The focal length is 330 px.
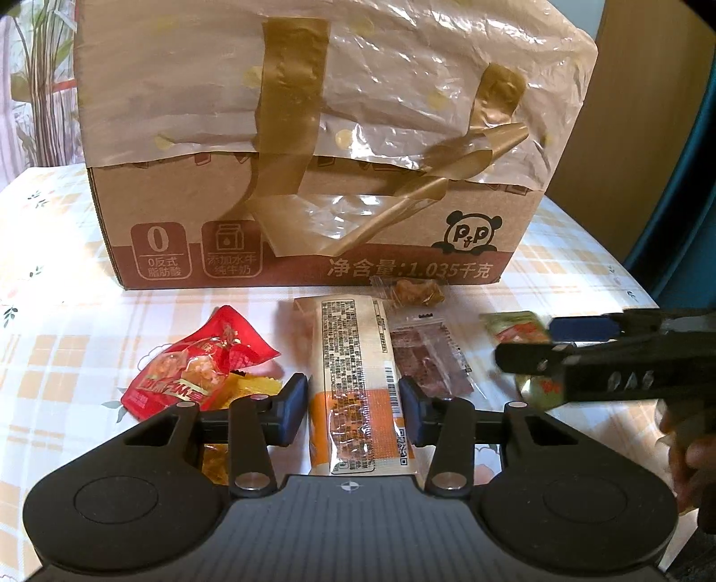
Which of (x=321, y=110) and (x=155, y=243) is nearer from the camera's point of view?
(x=321, y=110)

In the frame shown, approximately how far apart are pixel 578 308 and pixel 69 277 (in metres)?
0.43

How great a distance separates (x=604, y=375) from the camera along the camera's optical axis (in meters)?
0.12

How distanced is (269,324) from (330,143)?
4.22 inches

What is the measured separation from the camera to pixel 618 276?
0.33 meters

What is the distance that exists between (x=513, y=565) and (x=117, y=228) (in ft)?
0.71

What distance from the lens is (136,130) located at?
0.12 m

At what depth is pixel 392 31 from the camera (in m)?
0.11

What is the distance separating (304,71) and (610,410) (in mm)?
285

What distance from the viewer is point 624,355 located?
0.377 ft

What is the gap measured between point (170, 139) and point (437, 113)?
0.13 meters

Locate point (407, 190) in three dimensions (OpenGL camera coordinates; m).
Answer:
(0.030, 0.059, -0.167)

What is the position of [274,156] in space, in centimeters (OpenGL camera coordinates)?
(-3.7, 7.1, -14.7)

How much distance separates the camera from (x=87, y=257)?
0.20 metres

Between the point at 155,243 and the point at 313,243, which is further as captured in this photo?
the point at 155,243

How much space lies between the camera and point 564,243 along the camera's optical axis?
353 mm

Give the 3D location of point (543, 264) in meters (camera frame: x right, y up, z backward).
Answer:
(0.200, 0.041, -0.304)

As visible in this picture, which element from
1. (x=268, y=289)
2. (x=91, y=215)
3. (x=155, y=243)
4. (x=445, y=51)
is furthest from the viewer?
(x=91, y=215)

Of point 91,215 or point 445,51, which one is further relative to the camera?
point 91,215

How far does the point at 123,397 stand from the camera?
0.14m

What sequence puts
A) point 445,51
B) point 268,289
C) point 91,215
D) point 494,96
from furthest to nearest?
point 91,215, point 268,289, point 494,96, point 445,51

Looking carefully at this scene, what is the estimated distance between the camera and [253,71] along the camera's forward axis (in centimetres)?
11.7
